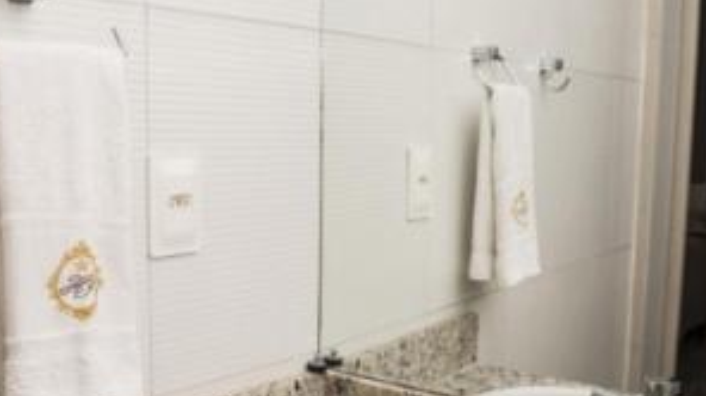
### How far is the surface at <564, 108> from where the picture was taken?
55.6 inches

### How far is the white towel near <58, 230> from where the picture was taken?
44.8 inches

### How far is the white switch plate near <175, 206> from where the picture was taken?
53.1 inches

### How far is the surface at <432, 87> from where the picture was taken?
62.0 inches

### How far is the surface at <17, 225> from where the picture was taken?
43.9 inches

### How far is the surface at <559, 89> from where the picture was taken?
55.7 inches

